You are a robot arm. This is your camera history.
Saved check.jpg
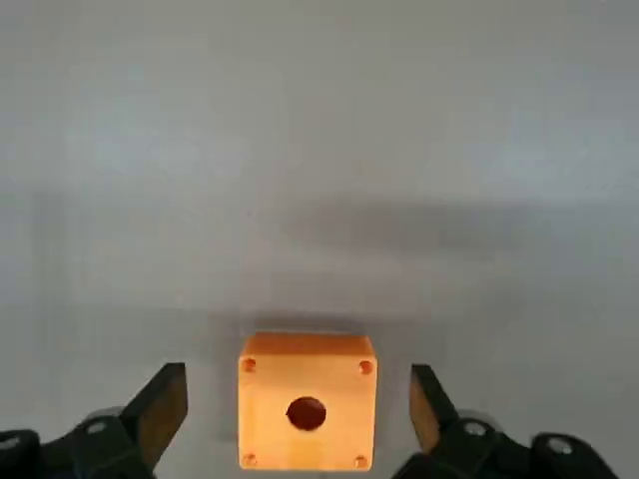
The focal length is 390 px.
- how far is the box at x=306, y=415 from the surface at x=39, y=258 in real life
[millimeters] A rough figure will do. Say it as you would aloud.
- one hundred eighty-two millimetres
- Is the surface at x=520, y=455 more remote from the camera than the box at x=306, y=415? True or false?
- false
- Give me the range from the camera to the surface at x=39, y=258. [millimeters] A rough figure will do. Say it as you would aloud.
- two hundred twenty-eight millimetres
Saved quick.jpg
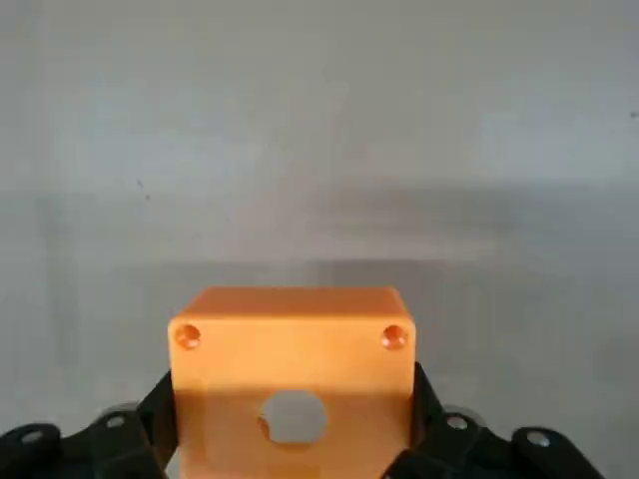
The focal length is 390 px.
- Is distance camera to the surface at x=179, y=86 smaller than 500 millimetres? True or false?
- true
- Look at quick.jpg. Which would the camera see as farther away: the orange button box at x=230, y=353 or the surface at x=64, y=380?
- the surface at x=64, y=380
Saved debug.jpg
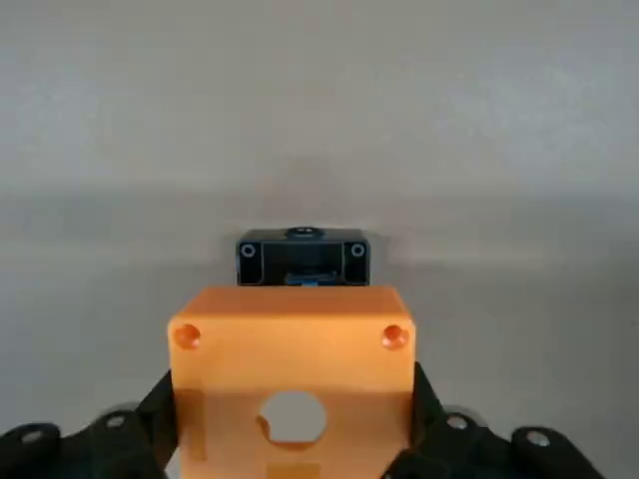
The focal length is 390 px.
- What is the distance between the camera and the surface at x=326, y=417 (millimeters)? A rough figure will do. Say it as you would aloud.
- one hundred twenty-one millimetres
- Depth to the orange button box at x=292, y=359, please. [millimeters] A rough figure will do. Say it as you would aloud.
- one hundred eighteen millimetres
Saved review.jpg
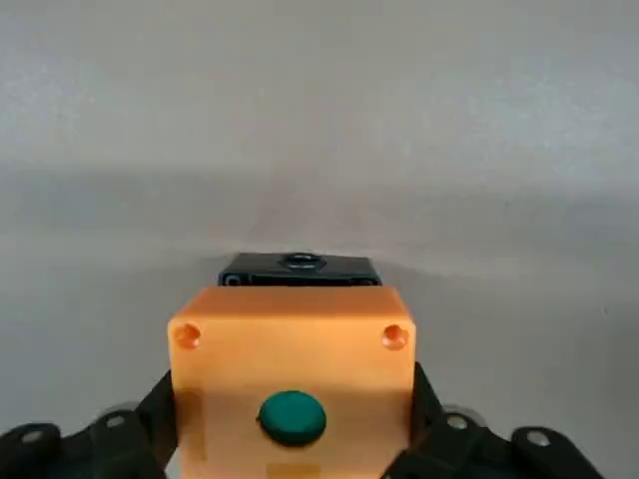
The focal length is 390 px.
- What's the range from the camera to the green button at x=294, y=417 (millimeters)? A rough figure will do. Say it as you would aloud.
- one hundred twenty millimetres
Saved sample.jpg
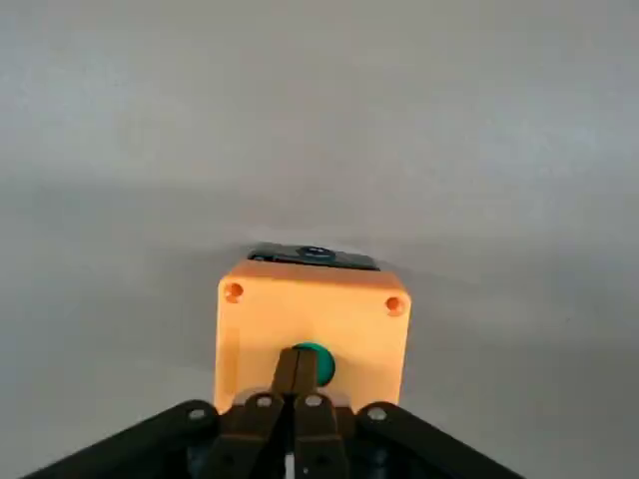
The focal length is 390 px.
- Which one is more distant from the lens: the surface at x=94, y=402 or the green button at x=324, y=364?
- the surface at x=94, y=402
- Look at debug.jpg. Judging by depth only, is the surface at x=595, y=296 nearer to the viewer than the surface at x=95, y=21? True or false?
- false
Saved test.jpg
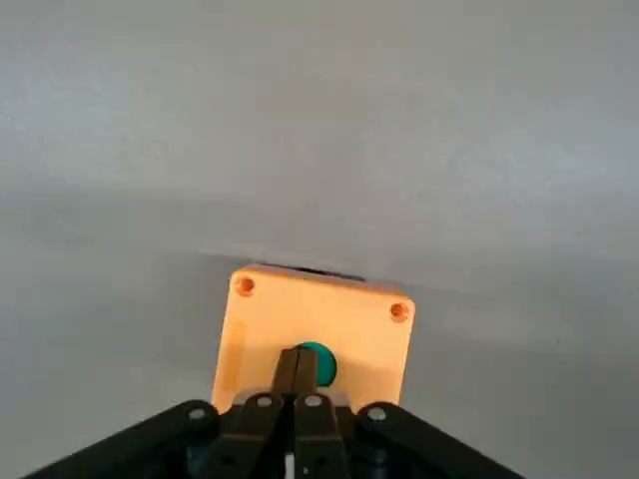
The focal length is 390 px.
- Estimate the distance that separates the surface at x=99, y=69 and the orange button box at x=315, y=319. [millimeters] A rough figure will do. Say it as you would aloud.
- one hundred eighty-nine millimetres
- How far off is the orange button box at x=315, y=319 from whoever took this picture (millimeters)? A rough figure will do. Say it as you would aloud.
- one hundred fifty-eight millimetres
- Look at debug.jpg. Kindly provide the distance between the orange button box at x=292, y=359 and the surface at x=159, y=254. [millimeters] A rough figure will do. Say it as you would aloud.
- one hundred forty-nine millimetres
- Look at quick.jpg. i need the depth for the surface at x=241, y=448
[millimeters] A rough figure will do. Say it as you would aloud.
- one hundred twenty-two millimetres
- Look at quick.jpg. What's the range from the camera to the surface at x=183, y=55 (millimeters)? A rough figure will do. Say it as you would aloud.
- two hundred thirty-two millimetres
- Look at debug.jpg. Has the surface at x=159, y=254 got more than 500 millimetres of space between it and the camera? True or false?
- false
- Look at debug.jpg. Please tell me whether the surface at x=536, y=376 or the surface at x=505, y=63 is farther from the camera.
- the surface at x=536, y=376
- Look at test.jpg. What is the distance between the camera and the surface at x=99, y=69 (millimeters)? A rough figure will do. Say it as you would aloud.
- two hundred seventeen millimetres
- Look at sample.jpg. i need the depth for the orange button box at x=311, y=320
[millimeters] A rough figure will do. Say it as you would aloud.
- one hundred sixty-one millimetres
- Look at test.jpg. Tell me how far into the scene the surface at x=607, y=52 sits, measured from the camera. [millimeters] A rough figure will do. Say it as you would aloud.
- two hundred nineteen millimetres
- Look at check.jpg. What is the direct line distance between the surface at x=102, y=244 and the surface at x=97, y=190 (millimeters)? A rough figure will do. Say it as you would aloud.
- thirty-two millimetres
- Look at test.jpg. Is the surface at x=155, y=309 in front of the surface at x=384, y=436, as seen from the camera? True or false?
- false
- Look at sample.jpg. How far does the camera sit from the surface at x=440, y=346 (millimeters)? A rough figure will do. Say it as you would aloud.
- two hundred thirty-eight millimetres
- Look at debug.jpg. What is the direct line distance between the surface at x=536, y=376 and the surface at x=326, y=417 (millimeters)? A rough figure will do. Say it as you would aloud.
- one hundred ninety-three millimetres
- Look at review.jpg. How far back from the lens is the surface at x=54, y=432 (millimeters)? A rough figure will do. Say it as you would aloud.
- ninety-six millimetres
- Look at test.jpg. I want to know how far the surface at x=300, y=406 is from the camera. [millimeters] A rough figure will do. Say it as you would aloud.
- one hundred seven millimetres
